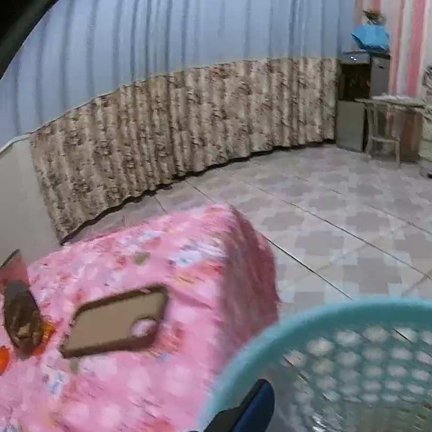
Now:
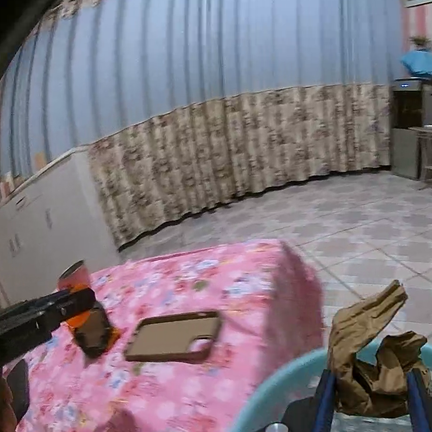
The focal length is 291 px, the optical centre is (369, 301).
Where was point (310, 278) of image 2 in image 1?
[262, 247]
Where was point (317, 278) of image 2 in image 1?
[268, 247]
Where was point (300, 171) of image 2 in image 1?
[242, 147]
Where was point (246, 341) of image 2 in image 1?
[199, 316]
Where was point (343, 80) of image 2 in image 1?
[290, 53]
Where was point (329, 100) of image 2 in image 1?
[274, 74]
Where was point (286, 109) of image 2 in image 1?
[230, 83]
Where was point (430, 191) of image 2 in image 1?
[376, 163]
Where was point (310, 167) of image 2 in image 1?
[253, 142]
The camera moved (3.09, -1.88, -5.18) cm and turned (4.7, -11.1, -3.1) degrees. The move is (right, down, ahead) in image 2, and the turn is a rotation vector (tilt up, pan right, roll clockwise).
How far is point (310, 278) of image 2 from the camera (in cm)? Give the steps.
Match in image 1: (262, 247)
Lens distortion: too large to triangulate
Estimated depth ≈ 61.9 cm
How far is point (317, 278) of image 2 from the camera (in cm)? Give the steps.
Match in image 1: (268, 247)
Lens distortion: too large to triangulate
Estimated depth ≈ 65.0 cm
